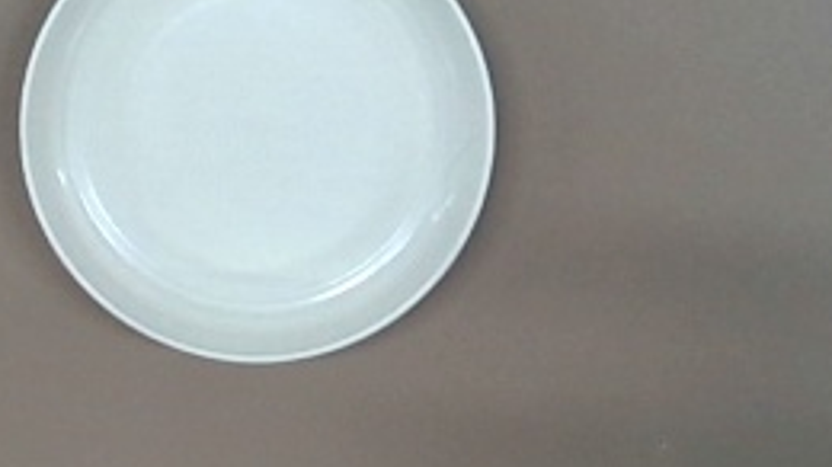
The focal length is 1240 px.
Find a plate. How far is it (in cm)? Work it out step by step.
Pixel: (254, 87)
Endpoints: (20, 127), (494, 127)
Size in the image = 494 - 20 = 474 px
True size: about 19.9 cm
Distance from the camera = focal length * true size / size in the image = 1240 * 19.9 / 474 = 52.1 cm
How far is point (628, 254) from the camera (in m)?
0.555
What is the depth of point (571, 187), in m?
0.548
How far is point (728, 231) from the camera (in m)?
0.551
